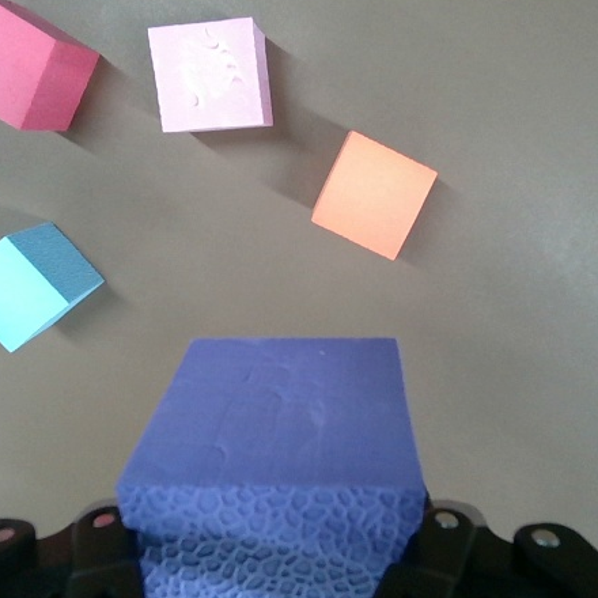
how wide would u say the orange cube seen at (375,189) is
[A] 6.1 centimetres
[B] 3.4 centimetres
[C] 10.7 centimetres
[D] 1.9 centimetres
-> [A] 6.1 centimetres
